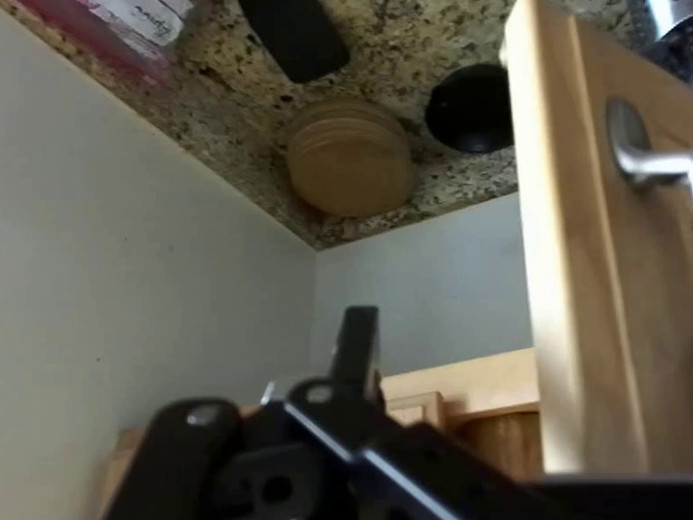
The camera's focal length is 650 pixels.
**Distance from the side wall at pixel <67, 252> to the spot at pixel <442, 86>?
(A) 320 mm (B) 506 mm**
(B)

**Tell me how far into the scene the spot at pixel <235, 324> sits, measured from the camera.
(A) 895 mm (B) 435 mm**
(A)

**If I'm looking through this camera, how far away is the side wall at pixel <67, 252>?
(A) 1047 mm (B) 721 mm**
(B)

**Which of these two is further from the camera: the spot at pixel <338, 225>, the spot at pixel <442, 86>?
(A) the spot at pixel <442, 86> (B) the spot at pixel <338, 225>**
(B)

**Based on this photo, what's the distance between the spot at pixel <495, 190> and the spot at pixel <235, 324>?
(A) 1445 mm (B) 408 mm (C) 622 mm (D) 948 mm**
(B)

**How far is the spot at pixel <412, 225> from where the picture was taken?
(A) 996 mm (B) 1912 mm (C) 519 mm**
(A)

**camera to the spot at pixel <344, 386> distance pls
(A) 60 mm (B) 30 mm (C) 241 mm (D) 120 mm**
(D)

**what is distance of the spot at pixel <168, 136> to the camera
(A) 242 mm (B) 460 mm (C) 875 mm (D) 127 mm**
(C)

